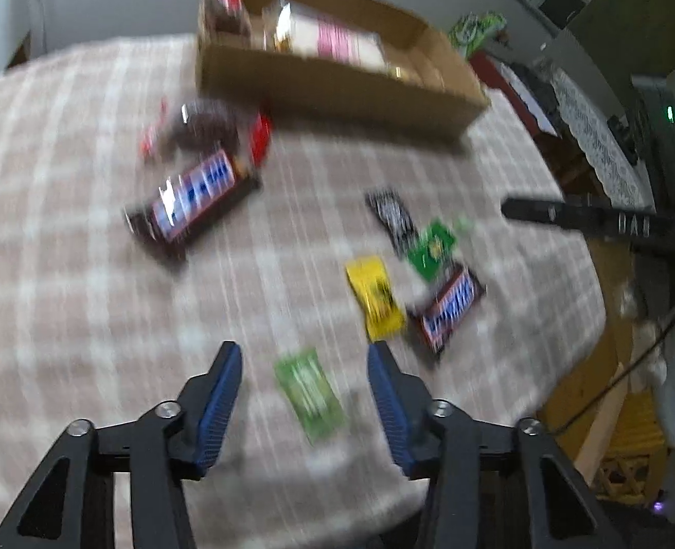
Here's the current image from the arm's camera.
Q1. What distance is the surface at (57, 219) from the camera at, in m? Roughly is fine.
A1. 0.13 metres

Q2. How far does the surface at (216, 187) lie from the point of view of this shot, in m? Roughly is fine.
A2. 0.16 metres

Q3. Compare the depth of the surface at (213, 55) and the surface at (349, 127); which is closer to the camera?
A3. the surface at (213, 55)

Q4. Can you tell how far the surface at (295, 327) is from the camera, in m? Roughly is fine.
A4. 0.17 metres

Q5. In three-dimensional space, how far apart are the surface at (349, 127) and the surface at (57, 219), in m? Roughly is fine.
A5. 0.22 metres

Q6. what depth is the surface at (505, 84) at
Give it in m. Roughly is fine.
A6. 0.64 metres

